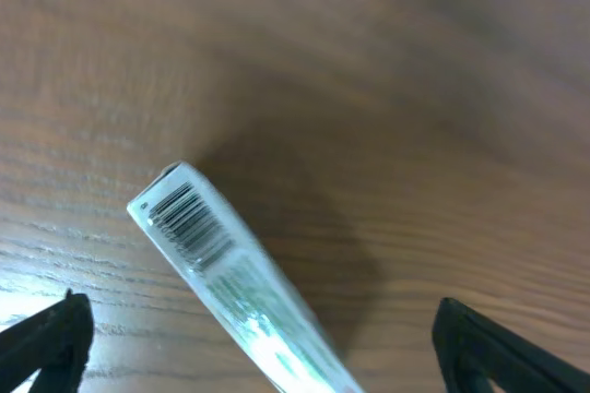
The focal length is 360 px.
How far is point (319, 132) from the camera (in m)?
0.169
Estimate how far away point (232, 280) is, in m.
0.115
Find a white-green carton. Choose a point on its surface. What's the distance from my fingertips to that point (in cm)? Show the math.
Where the fingertips would meet: pixel (261, 325), depth ~ 9.5 cm
White-green carton: pixel (184, 214), depth ~ 11.3 cm
Forward = object depth - fingertip depth = 11.3 - 9.5 = 1.8 cm
Right of the fingertips ~ -2.5 cm
Down from the fingertips ~ -2.9 cm
Total distance = sqrt(forward**2 + right**2 + down**2) = sqrt(1.8**2 + (-2.5)**2 + (-2.9)**2) = 4.2 cm
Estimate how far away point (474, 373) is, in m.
0.082
